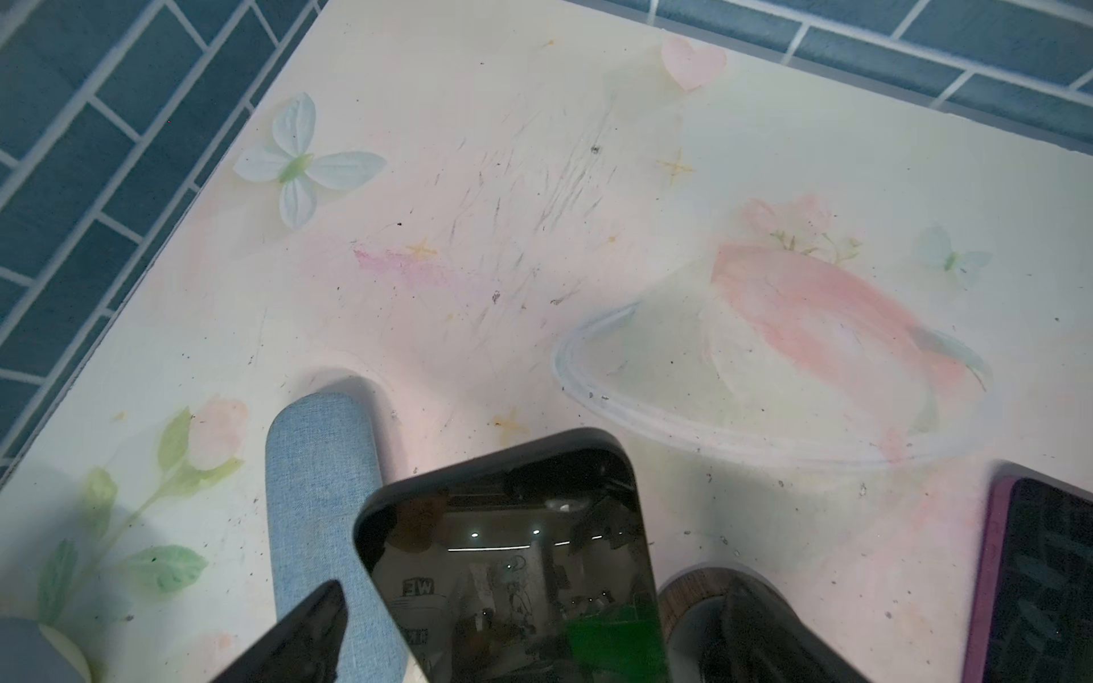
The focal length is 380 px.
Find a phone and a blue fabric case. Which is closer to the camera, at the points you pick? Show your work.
Phone: at (508, 533), depth ≈ 9.5 cm
Blue fabric case: at (319, 473), depth ≈ 21.5 cm
Compare the depths: 9.5 < 21.5
Closer: phone
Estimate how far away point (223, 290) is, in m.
0.281
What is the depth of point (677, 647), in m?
0.200
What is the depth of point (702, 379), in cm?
25.1
